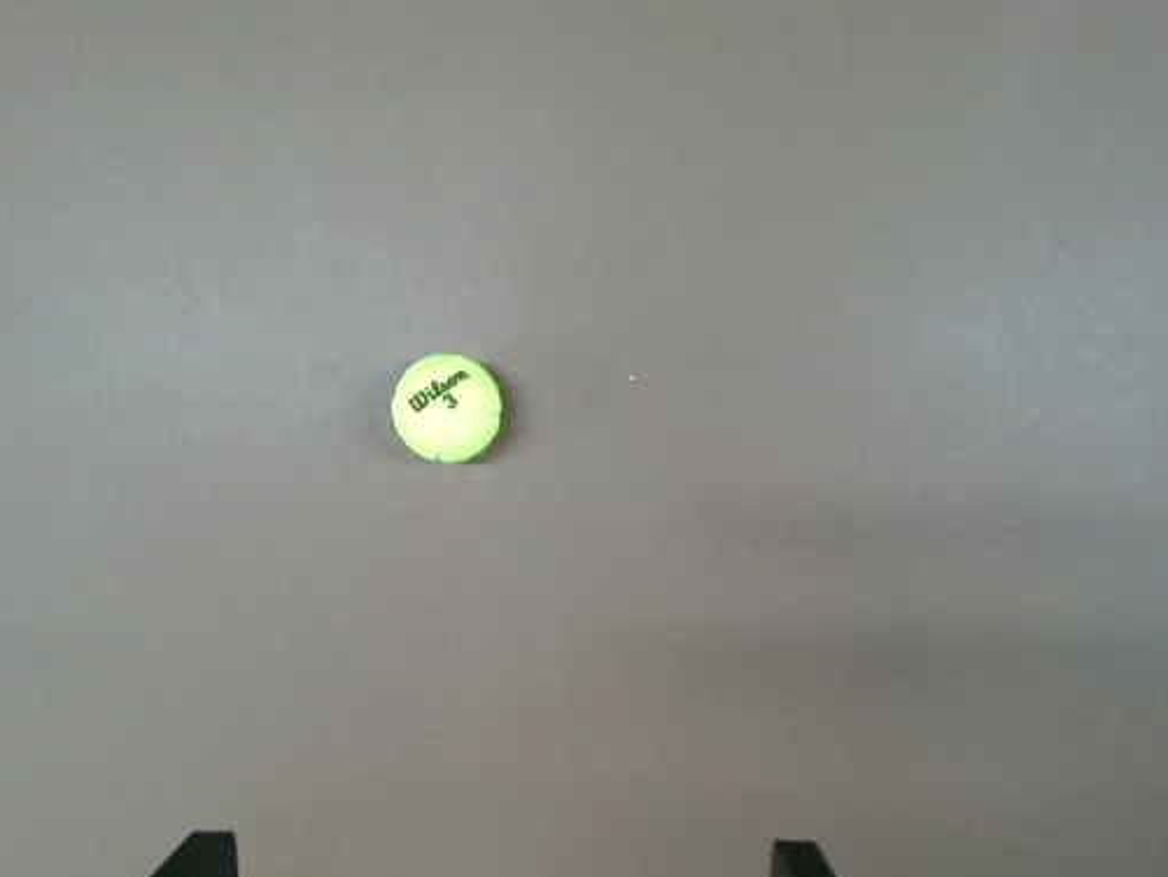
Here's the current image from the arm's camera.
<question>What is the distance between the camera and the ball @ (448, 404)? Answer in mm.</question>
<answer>550 millimeters</answer>
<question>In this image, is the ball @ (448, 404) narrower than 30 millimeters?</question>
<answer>no</answer>
